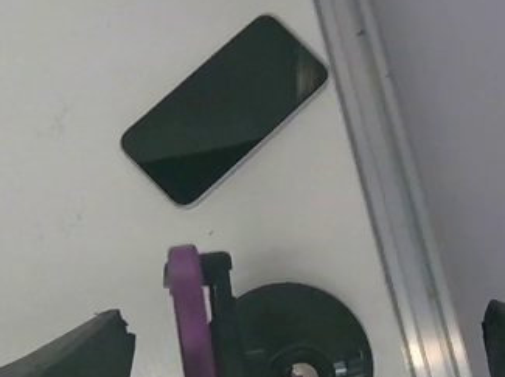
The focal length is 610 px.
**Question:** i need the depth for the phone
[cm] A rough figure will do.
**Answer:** 42 cm

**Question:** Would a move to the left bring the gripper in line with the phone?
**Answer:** Yep

